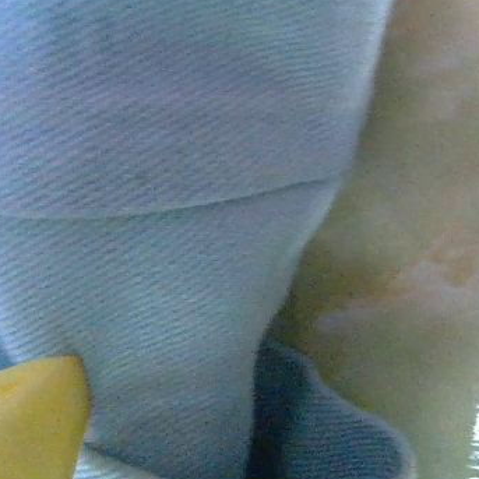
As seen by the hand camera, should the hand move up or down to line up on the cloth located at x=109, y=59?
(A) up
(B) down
A
